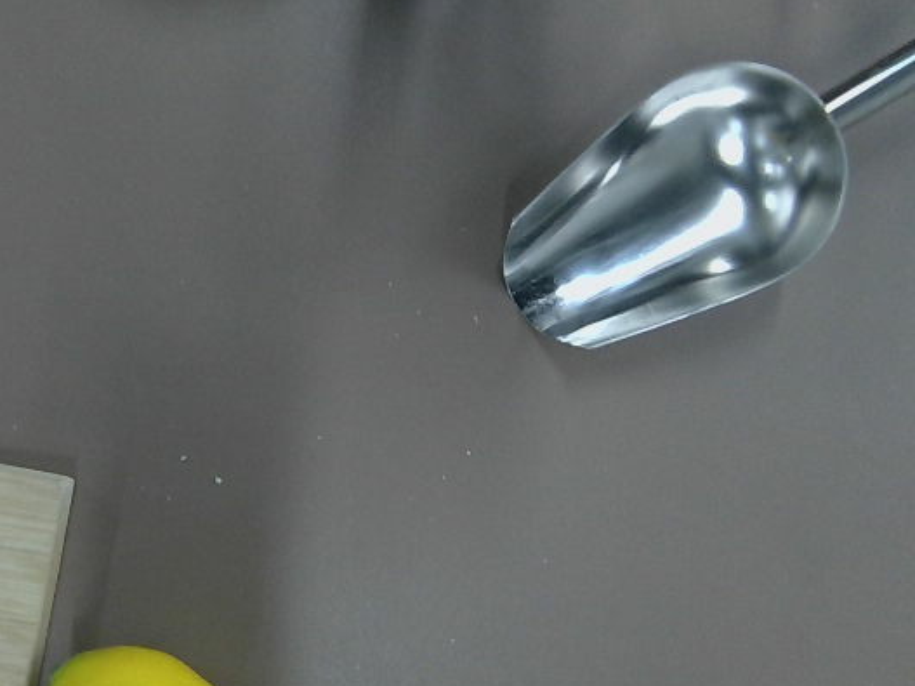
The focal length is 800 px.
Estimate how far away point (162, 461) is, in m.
0.385
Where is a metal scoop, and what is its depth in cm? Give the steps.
Location: (681, 211)
Opposite edges: (675, 80), (760, 289)
Size in pixels = √((760 - 675)² + (289 - 80)²) = 226 px
True size ≈ 10.1 cm
Depth = focal length × true size / size in pixels = 800 × 10.1 / 226 = 35.8 cm
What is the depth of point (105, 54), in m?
0.394
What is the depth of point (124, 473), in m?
0.384
